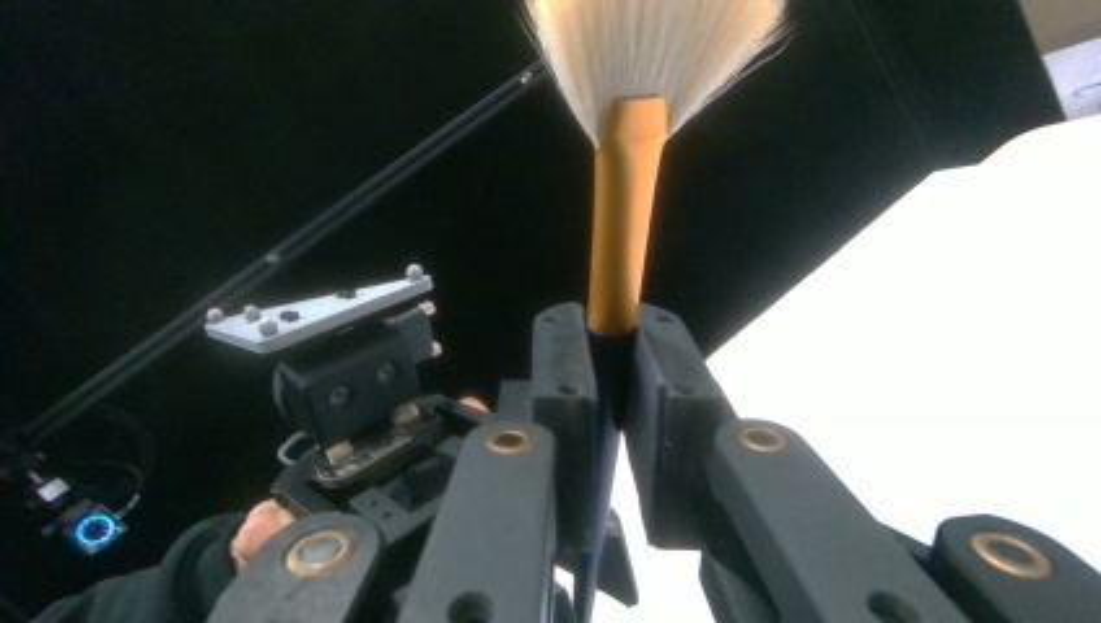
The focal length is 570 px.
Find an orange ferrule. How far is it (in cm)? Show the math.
Pixel: (619, 216)
Edge pixels: (600, 336), (638, 97)
Size in the image = √((638 - 600)² + (336 - 97)²) = 242 px
Physical size ≈ 3.9 cm
Distance = focal length · physical size / size in the image = 570 · 3.9 / 242 = 9.2 cm
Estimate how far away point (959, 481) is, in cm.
24.0
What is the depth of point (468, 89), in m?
1.103
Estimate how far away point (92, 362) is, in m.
1.000
